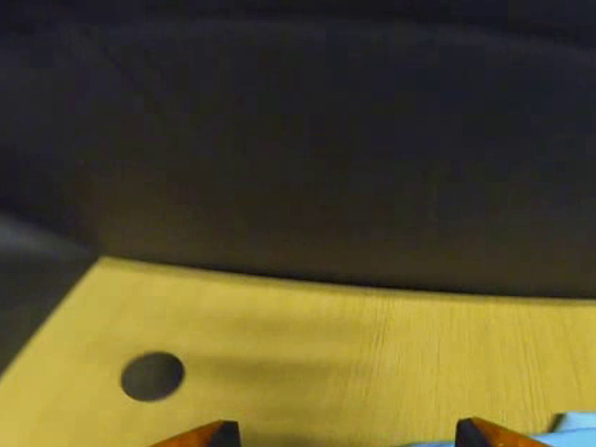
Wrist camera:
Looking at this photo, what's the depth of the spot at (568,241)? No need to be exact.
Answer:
265mm.
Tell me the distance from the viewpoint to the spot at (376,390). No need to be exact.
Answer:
315mm.
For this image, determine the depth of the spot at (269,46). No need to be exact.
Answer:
191mm.
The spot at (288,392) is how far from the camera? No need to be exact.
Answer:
324mm.
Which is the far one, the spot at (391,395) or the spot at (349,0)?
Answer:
The spot at (391,395).
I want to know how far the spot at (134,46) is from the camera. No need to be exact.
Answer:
200mm.
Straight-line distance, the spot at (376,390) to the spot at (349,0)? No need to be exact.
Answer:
290mm.
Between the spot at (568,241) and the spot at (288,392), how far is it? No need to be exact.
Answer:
238mm.
